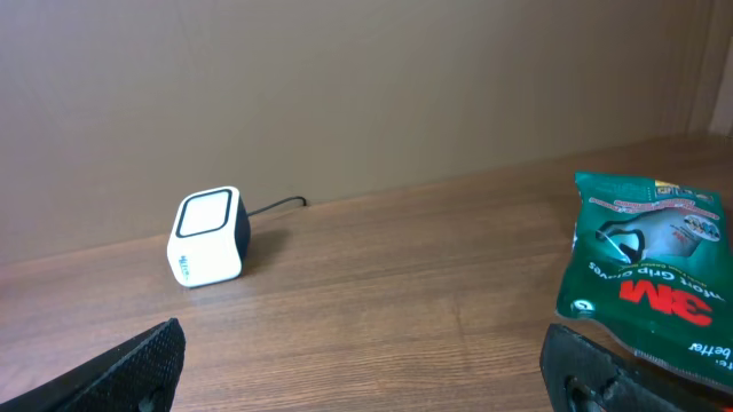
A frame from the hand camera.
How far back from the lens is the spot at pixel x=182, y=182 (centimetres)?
62.5 centimetres
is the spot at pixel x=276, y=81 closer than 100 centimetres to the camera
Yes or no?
Yes
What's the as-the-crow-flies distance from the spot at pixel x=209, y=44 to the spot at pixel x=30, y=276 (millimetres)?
494 millimetres
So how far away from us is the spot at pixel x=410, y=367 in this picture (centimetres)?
30.7 centimetres
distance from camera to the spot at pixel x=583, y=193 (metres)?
0.425 metres
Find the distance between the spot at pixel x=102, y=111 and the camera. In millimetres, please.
569 millimetres
